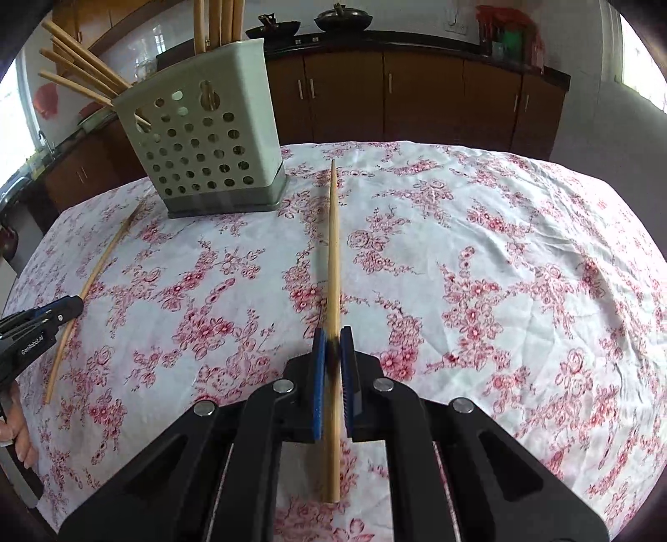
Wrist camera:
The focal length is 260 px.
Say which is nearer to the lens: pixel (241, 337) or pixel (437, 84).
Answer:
pixel (241, 337)
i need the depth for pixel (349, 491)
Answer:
8.3 centimetres
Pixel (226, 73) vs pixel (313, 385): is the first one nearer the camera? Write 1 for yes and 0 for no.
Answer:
0
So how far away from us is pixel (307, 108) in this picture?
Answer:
112.1 centimetres
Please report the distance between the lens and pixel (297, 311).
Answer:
14.8 centimetres
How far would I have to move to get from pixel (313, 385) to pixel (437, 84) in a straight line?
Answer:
142.0 centimetres
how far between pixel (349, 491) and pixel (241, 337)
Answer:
10.2 centimetres
